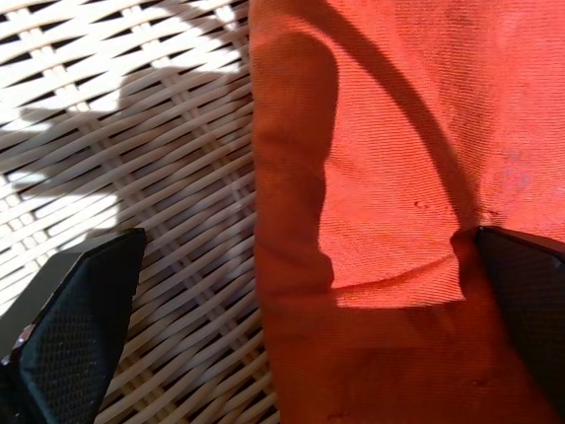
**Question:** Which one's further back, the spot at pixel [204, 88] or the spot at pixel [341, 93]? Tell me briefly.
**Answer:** The spot at pixel [204, 88] is further away.

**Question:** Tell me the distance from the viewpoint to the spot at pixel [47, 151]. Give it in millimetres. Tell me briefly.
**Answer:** 116 mm.

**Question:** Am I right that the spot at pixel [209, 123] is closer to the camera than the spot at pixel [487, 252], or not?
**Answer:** no

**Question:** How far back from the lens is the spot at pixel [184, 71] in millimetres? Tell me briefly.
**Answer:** 131 mm or so.

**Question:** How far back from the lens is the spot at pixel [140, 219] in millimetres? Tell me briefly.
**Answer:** It's 124 mm away.

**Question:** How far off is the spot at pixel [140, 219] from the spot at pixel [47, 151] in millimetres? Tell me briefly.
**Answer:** About 34 mm apart.

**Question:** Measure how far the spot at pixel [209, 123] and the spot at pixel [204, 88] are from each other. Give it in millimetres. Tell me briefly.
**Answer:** My estimate is 12 mm.

